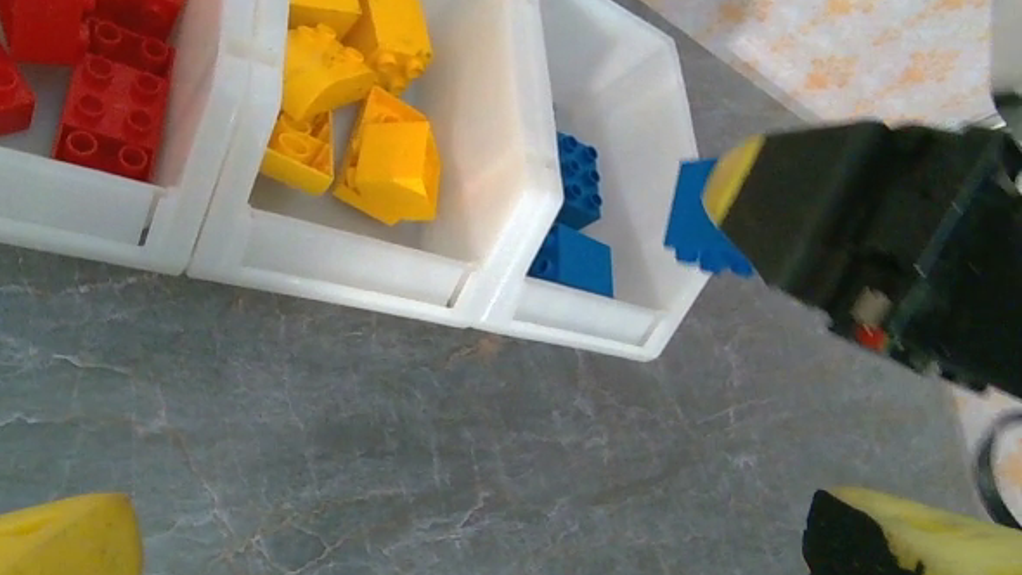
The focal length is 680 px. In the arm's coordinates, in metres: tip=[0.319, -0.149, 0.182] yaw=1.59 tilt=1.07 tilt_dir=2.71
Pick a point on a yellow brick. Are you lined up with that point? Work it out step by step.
Yellow brick: at (326, 77)
Going straight down, the gripper lands at: (141, 573)
Gap right in the image: about 0.026 m
Gap up in the image: about 0.185 m
Image right, in the arm's axes = (cos(yaw), sin(yaw)) = (cos(1.59), sin(1.59)) = (-0.019, 1.000)
Image up, in the arm's axes = (-sin(yaw), cos(yaw)) = (-1.000, -0.019)
Move = gap right * image right + gap up * image up = 0.026 * (-0.019, 1.000) + 0.185 * (-1.000, -0.019) = (-0.185, 0.022) m
New position = tip + move = (0.319, -0.149) + (-0.185, 0.022) = (0.134, -0.127) m
Distance to move = sqrt((-0.185)^2 + 0.022^2) = 0.186 m
Lined up (within 0.02 m)? 0.186 >= 0.02, so no
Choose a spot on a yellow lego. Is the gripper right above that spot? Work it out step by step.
Yellow lego: at (388, 33)
Going straight down, the gripper lands at: (141, 573)
Gap right in the image: about 0.056 m
Gap up in the image: about 0.232 m
Image right, in the arm's axes = (cos(yaw), sin(yaw)) = (cos(1.59), sin(1.59)) = (-0.019, 1.000)
Image up, in the arm's axes = (-sin(yaw), cos(yaw)) = (-1.000, -0.019)
Move = gap right * image right + gap up * image up = 0.056 * (-0.019, 1.000) + 0.232 * (-1.000, -0.019) = (-0.233, 0.052) m
New position = tip + move = (0.319, -0.149) + (-0.233, 0.052) = (0.086, -0.097) m
Distance to move = sqrt((-0.233)^2 + 0.052^2) = 0.239 m
Lined up (within 0.02 m)? 0.239 >= 0.02, so no
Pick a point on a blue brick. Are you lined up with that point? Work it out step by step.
Blue brick: at (697, 241)
Going straight down, the gripper lands at: (141, 573)
Gap right in the image: about 0.151 m
Gap up in the image: about 0.116 m
Image right, in the arm's axes = (cos(yaw), sin(yaw)) = (cos(1.59), sin(1.59)) = (-0.019, 1.000)
Image up, in the arm's axes = (-sin(yaw), cos(yaw)) = (-1.000, -0.019)
Move = gap right * image right + gap up * image up = 0.151 * (-0.019, 1.000) + 0.116 * (-1.000, -0.019) = (-0.119, 0.149) m
New position = tip + move = (0.319, -0.149) + (-0.119, 0.149) = (0.200, 0.000) m
Distance to move = sqrt((-0.119)^2 + 0.149^2) = 0.191 m
Lined up (within 0.02 m)? 0.191 >= 0.02, so no
